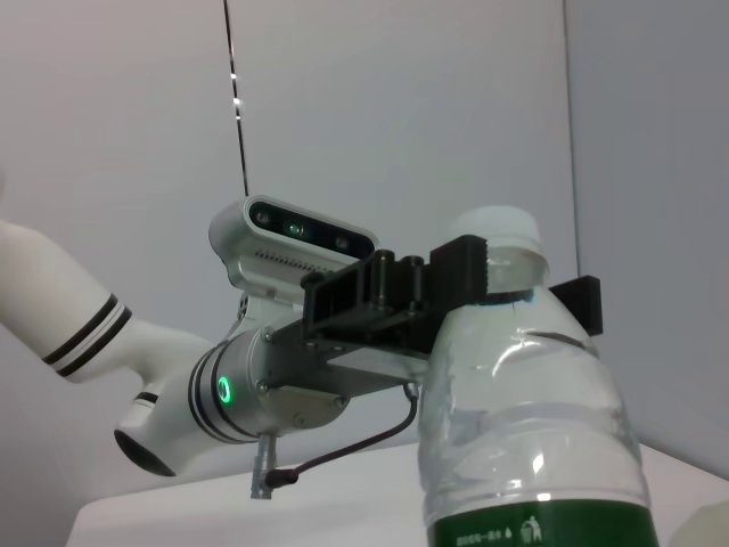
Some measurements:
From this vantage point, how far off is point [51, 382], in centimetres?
Approximately 72.7 centimeters
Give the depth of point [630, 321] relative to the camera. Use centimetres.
Approximately 77.0 centimeters
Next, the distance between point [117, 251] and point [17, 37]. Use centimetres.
Approximately 23.0 centimeters
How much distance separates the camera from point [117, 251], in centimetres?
Approximately 73.4 centimeters
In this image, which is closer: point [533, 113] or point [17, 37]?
Point [17, 37]
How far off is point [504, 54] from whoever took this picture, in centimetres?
Approximately 81.1 centimeters
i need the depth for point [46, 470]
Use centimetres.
Approximately 73.2 centimeters
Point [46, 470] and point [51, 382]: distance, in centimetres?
Approximately 9.4 centimeters
